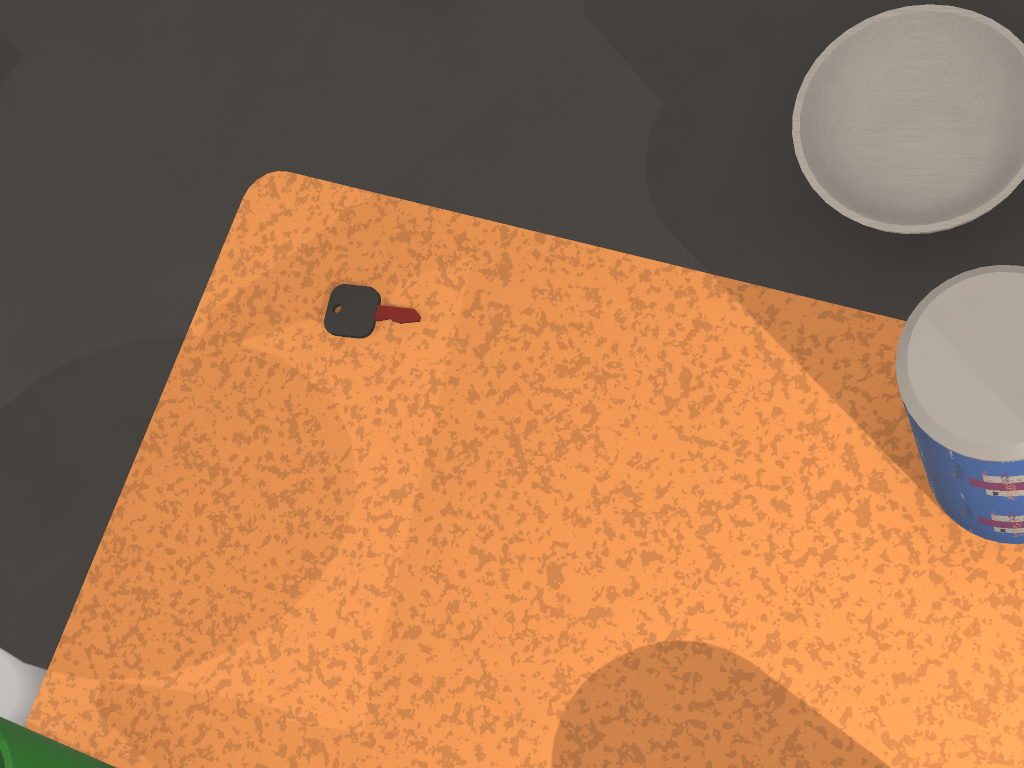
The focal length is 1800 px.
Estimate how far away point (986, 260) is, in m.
0.71
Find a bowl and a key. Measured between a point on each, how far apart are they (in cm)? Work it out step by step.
Bowl: at (914, 119), depth: about 73.1 cm
Key: at (361, 312), depth: about 78.0 cm
Offset in the image plane: about 24.1 cm
Depth offset = 78.0 - 73.1 = 4.9 cm
Total distance = sqrt(offset in the image plane^2 + depth offset^2) = sqrt(24.1^2 + 4.9^2) = 24.6 cm
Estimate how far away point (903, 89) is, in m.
0.74
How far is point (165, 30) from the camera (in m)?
0.86
